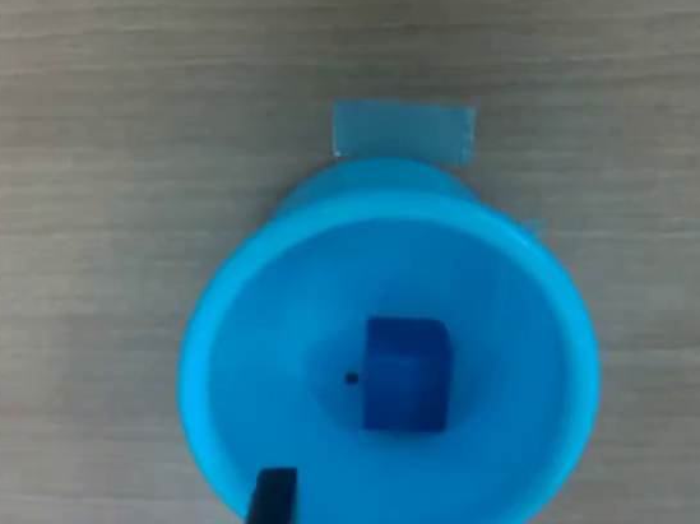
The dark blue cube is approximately three centimetres in width.
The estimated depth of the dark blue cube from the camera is twenty-three centimetres.
